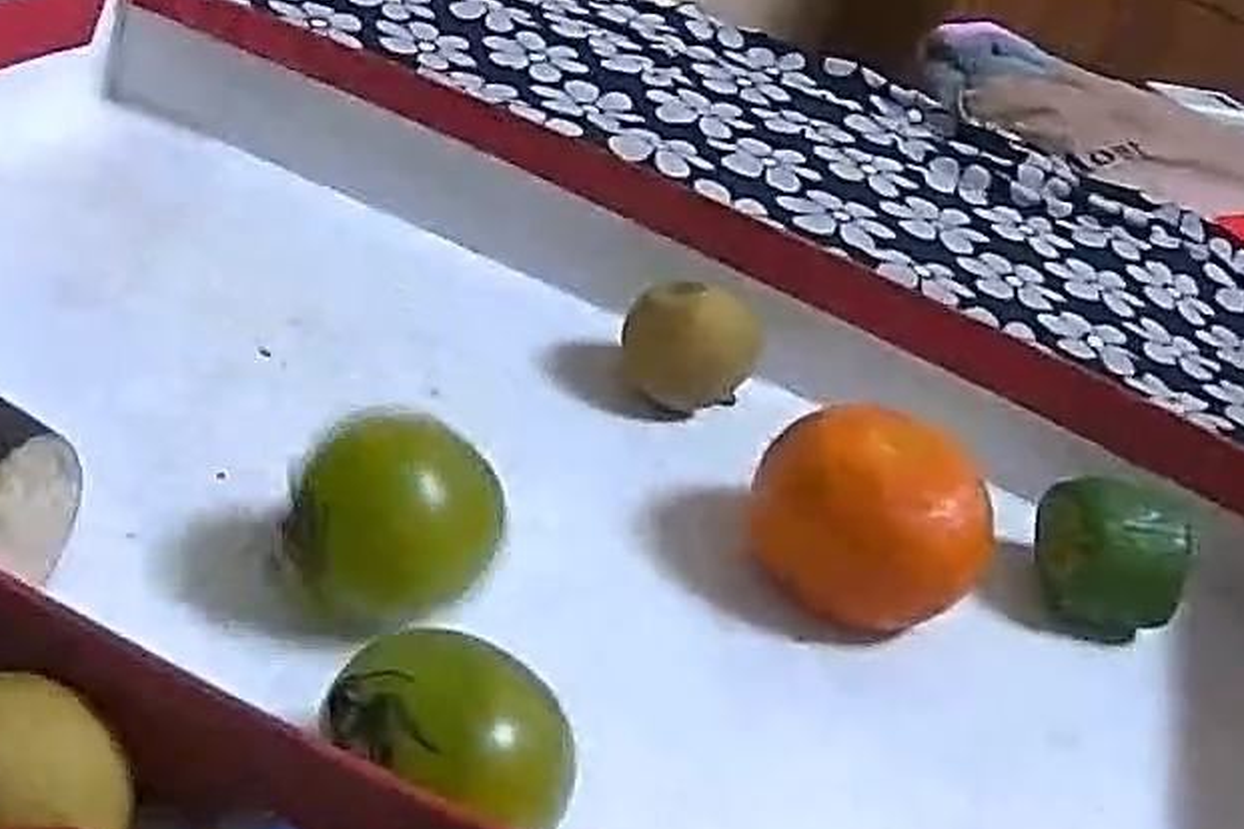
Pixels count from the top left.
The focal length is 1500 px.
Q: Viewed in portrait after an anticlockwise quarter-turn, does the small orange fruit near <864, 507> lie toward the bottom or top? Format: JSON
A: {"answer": "top"}
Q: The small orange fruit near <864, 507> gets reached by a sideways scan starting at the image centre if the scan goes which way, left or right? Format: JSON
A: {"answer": "right"}
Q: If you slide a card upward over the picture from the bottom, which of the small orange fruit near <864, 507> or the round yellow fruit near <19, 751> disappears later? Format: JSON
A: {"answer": "the small orange fruit"}
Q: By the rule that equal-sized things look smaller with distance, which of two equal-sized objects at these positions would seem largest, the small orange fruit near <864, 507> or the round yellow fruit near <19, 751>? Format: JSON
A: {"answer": "the round yellow fruit"}
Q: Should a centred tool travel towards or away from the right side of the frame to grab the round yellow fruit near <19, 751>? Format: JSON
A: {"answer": "away from"}
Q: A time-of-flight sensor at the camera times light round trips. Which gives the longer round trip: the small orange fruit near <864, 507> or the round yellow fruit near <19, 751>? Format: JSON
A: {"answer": "the small orange fruit"}
